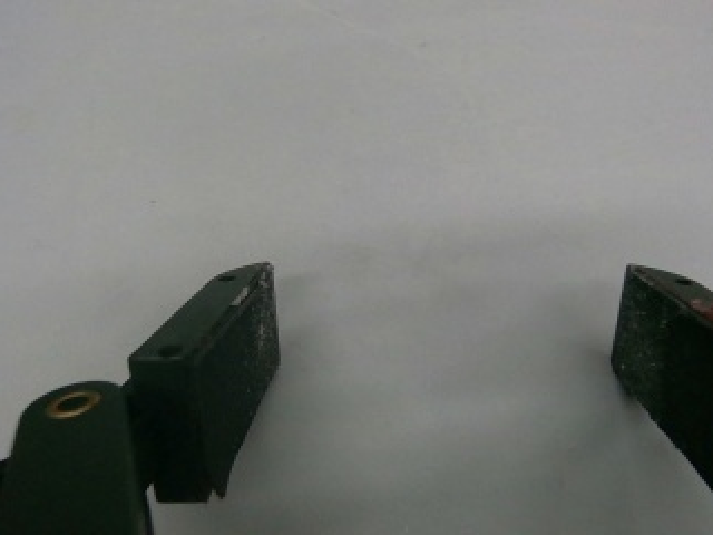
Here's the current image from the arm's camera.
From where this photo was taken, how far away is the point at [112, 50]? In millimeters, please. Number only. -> 170
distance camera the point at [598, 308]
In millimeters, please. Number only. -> 112
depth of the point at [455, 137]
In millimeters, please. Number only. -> 140
